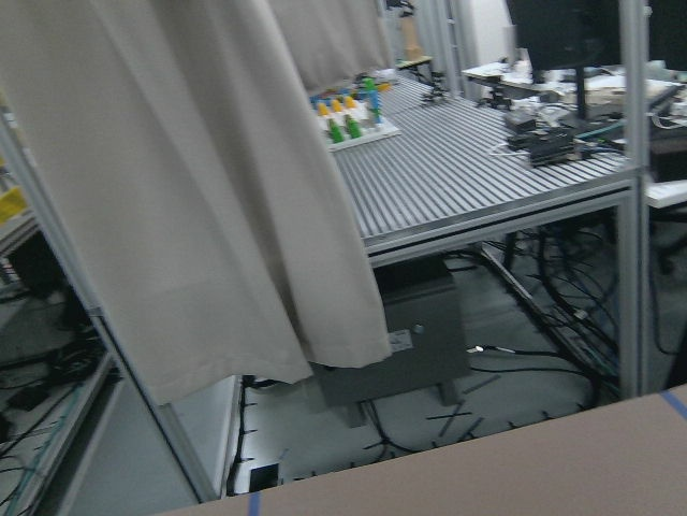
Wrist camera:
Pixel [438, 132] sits 169.8 centimetres from the camera.
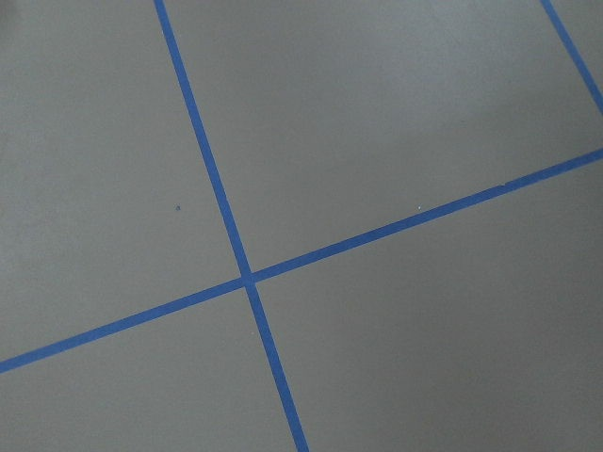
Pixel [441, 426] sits 38.8 centimetres from the camera.
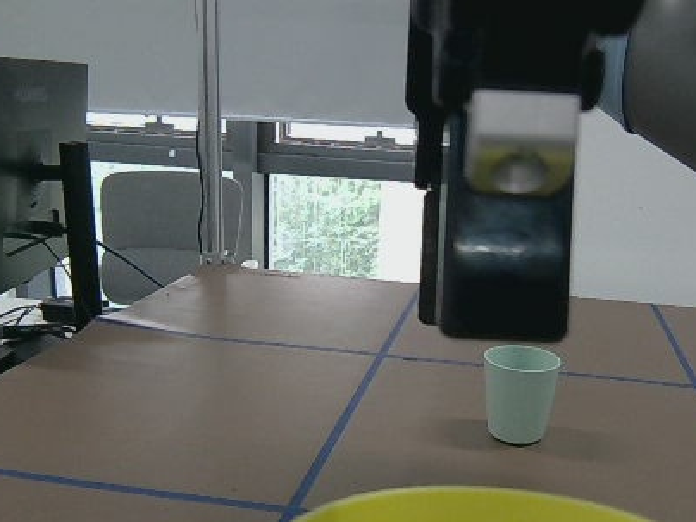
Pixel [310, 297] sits 127.5 centimetres from the camera.
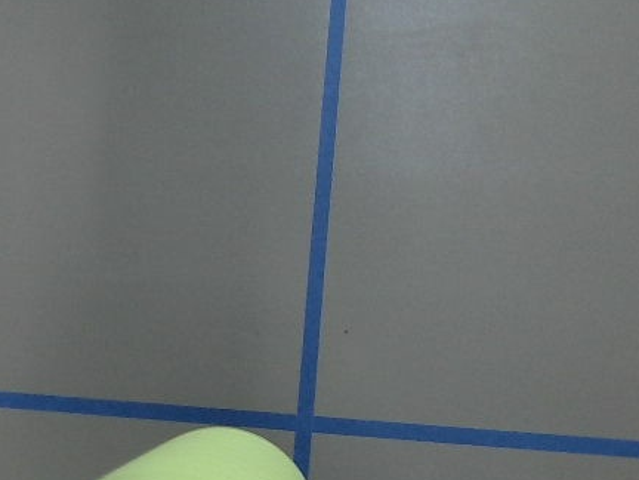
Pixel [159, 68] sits 44.1 centimetres from the camera.
